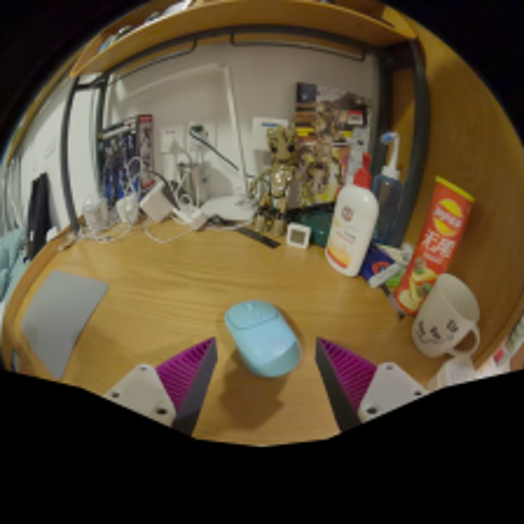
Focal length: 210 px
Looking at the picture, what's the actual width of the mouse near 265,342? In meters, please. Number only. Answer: 0.057
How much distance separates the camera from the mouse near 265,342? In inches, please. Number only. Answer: 7.6
